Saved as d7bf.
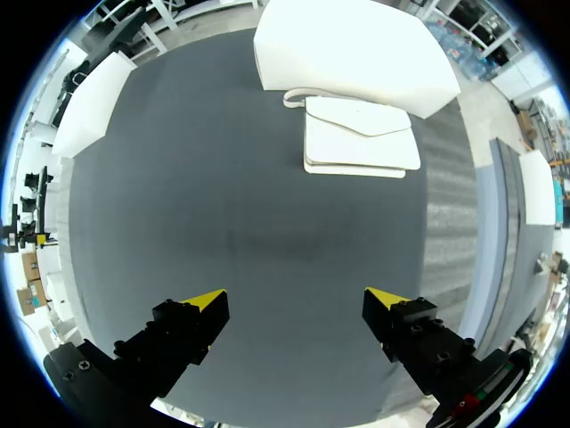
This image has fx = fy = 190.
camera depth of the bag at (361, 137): 25.9 centimeters.
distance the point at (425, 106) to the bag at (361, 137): 22.2 centimeters.
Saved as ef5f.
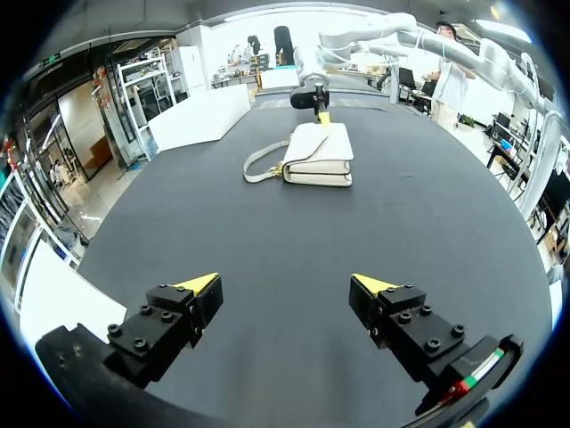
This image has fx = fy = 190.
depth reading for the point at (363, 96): 105.2 centimeters.
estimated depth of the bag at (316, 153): 35.8 centimeters.
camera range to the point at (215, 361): 16.4 centimeters.
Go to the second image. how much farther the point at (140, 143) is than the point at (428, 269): 202.7 centimeters.
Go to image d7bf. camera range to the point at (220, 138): 32.1 centimeters.
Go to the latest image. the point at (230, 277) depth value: 24.9 centimeters.
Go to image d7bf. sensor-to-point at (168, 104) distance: 32.1 centimeters.
